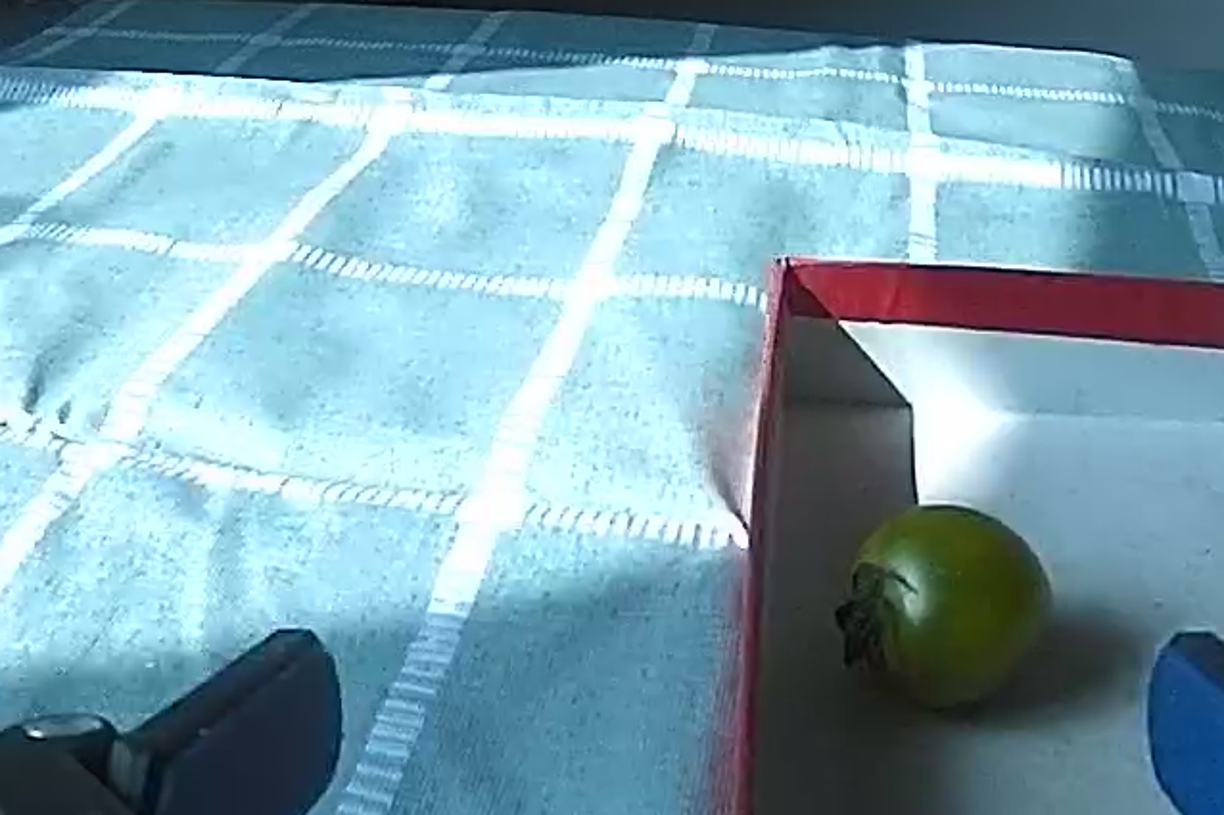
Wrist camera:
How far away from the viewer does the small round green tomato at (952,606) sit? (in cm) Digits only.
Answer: 23.0
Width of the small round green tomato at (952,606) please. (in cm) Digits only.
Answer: 3.4
